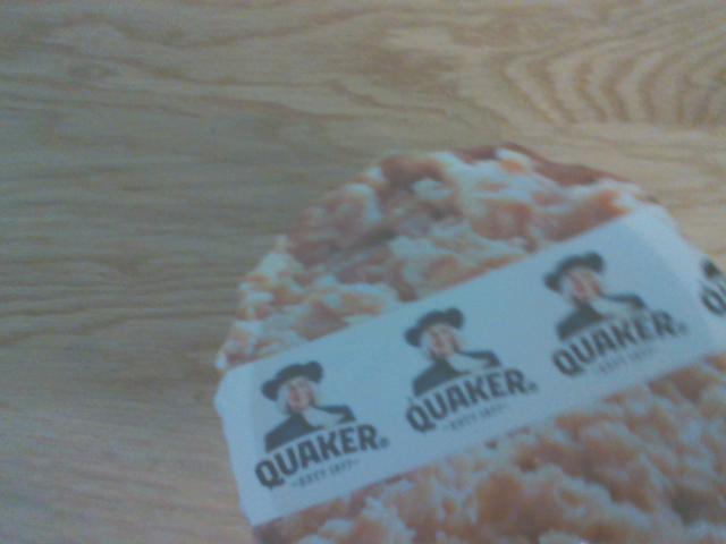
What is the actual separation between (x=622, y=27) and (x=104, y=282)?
0.816 feet

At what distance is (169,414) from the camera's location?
0.265m

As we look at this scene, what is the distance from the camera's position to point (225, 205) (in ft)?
0.955

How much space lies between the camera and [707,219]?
27.9 centimetres

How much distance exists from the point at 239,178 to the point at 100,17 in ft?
0.359

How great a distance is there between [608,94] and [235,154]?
6.40 inches

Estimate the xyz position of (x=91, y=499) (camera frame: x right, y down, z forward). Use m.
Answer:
(-0.101, 0.084, 0.258)

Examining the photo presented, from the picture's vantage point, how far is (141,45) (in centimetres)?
31.8

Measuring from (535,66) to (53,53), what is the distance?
0.719ft

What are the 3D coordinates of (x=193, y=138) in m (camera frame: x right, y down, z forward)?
(-0.074, -0.059, 0.302)

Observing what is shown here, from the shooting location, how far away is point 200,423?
0.263 m

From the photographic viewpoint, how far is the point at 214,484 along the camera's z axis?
0.256 m

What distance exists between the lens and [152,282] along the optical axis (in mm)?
282

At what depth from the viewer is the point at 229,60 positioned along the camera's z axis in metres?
0.313

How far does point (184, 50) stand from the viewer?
0.316 meters

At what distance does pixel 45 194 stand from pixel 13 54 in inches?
2.99

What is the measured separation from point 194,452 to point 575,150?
196mm

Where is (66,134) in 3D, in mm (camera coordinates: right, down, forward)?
(-131, -62, 306)
